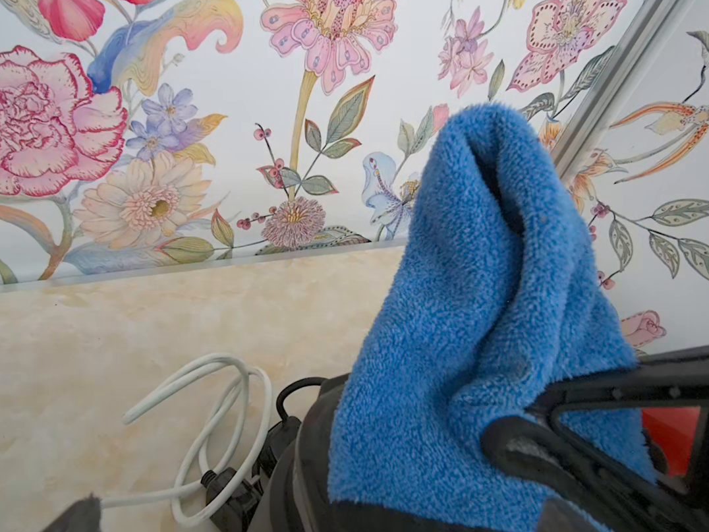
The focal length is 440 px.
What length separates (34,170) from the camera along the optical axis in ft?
1.27

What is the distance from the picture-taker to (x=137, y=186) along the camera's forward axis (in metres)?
0.45

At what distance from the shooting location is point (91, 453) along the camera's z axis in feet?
1.11

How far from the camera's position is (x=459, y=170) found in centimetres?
13.5

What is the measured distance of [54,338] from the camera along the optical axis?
0.40 m

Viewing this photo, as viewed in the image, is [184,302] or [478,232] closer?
[478,232]

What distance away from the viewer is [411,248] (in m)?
0.15

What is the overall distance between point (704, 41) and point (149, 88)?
700 millimetres

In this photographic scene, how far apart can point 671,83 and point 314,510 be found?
0.76m

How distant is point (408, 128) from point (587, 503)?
1.635 feet

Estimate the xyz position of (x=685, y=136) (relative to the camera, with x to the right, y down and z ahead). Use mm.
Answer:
(455, -167, 655)

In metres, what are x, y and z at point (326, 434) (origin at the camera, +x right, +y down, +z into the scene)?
(-0.011, 0.060, 0.167)

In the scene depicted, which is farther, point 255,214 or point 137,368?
point 255,214

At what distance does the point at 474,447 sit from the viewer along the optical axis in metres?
0.14

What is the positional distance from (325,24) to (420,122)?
193mm

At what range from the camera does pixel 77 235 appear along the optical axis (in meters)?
0.45

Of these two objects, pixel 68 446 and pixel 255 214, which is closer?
pixel 68 446
